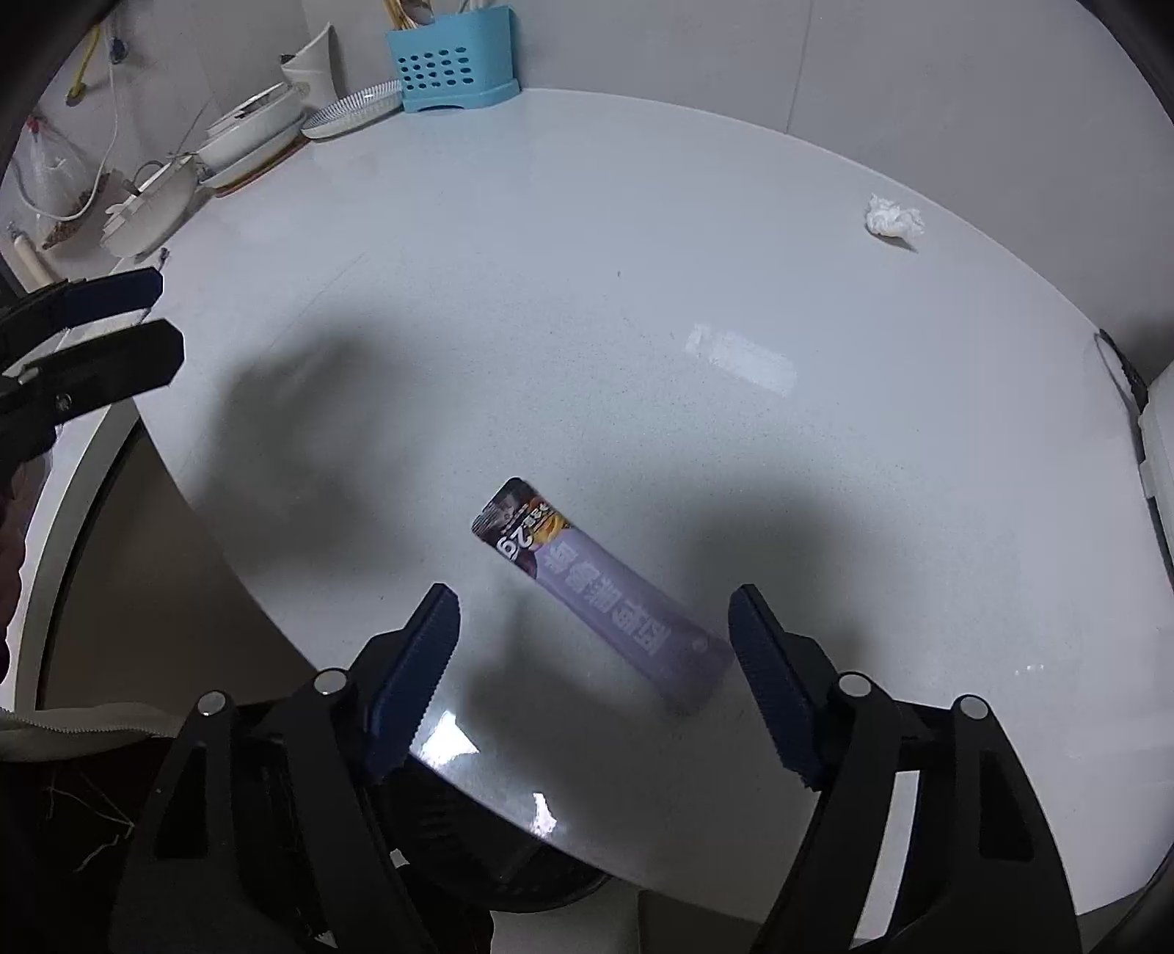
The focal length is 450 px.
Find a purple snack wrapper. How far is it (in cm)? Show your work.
Location: (610, 599)
Edge pixels: (581, 621), (626, 565)
Apparent span = √((626 - 581)² + (621 - 565)²) = 72 px
Actual span ≈ 2.5 cm
Depth = focal length × actual span / apparent span = 450 × 2.5 / 72 = 15.6 cm
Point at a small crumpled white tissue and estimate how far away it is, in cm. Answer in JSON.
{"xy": [892, 215], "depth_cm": 23.7}
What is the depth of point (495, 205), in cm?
26.5
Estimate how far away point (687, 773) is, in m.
0.129
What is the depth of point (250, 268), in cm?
27.1
